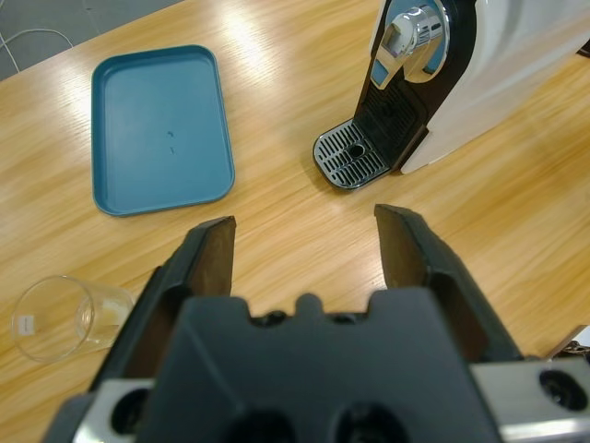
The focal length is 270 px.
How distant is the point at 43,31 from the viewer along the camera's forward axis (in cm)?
128.4

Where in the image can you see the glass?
(60, 316)

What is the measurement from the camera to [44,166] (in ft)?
1.118

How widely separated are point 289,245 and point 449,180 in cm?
22.5

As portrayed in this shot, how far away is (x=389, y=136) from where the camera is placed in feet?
0.986

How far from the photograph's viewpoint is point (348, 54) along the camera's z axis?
39.7cm

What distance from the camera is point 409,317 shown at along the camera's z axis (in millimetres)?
55

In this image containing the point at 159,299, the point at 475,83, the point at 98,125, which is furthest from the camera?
the point at 98,125

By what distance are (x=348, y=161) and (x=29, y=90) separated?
449 millimetres

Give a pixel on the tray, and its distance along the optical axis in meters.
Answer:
(158, 125), 0.359 meters

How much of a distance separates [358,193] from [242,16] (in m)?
0.323

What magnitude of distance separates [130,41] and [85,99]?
108 mm

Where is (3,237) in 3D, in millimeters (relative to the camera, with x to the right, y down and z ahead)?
(-359, -2, 319)

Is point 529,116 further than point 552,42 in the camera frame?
Yes

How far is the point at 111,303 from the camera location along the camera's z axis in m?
0.261

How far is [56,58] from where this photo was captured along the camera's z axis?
14.89 inches

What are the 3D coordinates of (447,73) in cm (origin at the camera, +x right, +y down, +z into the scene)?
(10.7, -12.2, 20.0)

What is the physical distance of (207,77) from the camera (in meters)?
0.378

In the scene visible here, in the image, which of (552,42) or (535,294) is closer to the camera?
(552,42)
